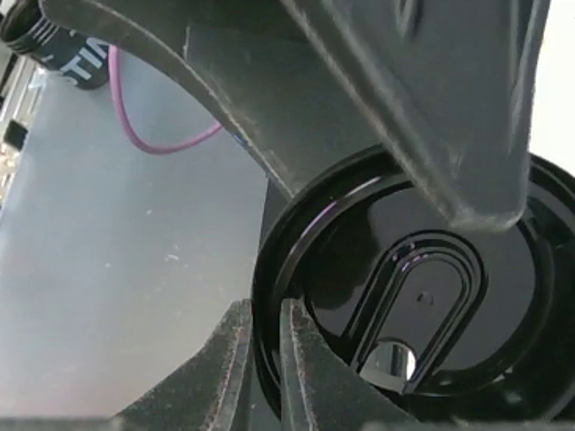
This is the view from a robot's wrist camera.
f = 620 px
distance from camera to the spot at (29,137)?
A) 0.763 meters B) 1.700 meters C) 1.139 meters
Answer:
A) 0.763 meters
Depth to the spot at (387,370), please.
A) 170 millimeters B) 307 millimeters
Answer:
A) 170 millimeters
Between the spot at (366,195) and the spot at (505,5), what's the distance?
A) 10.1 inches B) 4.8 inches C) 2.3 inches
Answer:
C) 2.3 inches
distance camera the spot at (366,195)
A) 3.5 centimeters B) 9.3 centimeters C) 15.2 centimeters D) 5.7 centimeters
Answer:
C) 15.2 centimeters
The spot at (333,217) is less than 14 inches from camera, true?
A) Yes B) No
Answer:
A) Yes
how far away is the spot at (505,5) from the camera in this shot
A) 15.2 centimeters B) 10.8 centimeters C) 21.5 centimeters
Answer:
B) 10.8 centimeters
